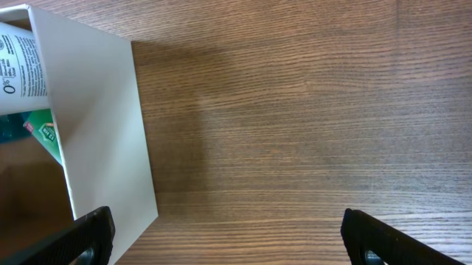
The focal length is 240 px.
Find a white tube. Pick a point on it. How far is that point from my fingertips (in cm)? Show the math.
Where the fingertips would meet: at (233, 219), depth: about 9.5 cm
White tube: at (23, 95), depth: about 14.5 cm
Ahead = object depth - fingertip depth = 14.5 - 9.5 = 5.0 cm
Right of the fingertips: about -12.8 cm
Down from the fingertips: about -5.7 cm
Straight-line distance = sqrt(ahead^2 + right^2 + down^2) = sqrt(5.0^2 + (-12.8)^2 + (-5.7)^2) = 14.9 cm
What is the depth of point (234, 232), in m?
0.251
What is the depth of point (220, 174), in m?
0.242
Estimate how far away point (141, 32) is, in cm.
23.1
